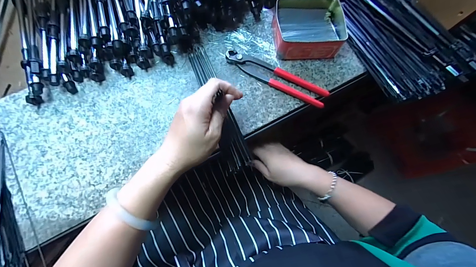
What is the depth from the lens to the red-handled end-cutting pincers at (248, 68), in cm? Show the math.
Edges: (225, 57), (323, 103)
Physical size across the view ≈ 19.9 cm
Size in the image = √((323 - 225)² + (103 - 57)²) = 108 px
Focal length ≈ 200 px
Distance from the camera = focal length · physical size / size in the image = 200 · 19.9 / 108 = 36.9 cm
